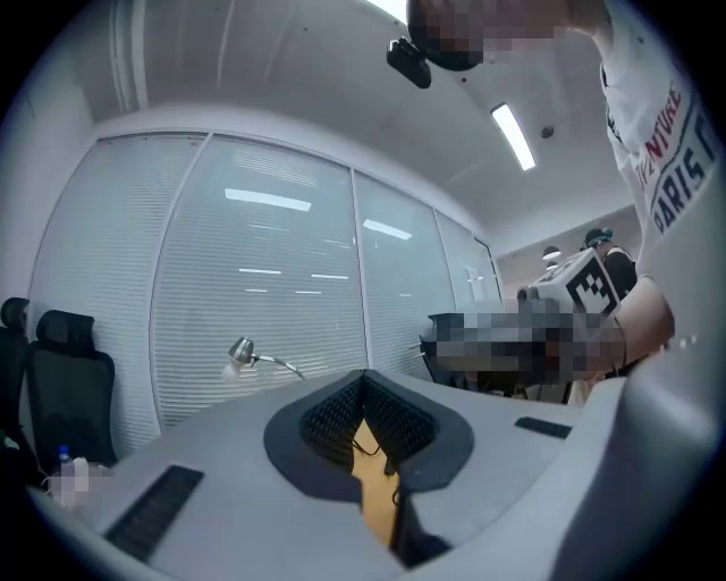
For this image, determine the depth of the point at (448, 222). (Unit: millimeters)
1966 mm

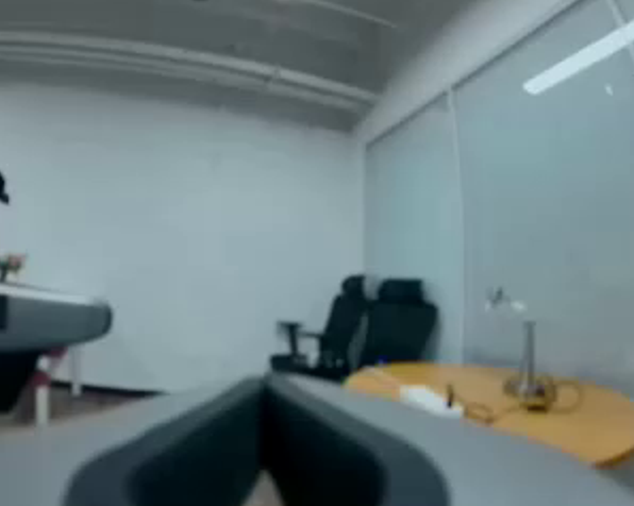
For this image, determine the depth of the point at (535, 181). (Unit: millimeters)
1434 mm

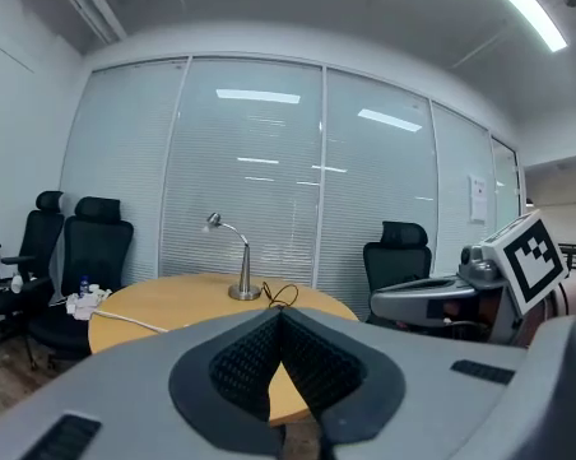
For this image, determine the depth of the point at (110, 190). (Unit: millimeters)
1106 mm

